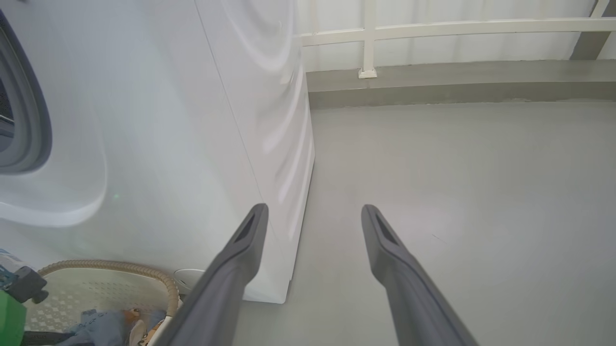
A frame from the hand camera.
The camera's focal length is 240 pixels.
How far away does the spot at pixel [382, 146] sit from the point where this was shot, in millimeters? Estimated at 695 millimeters.
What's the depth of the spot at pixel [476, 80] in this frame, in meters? Estimated at 0.806 meters.
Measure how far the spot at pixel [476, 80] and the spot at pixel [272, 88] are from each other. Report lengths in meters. approx 0.829 meters
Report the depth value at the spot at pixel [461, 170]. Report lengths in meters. 0.580 meters, roughly.
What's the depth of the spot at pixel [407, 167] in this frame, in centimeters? Maybe 61.6 centimeters.
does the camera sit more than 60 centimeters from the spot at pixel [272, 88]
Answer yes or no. No.
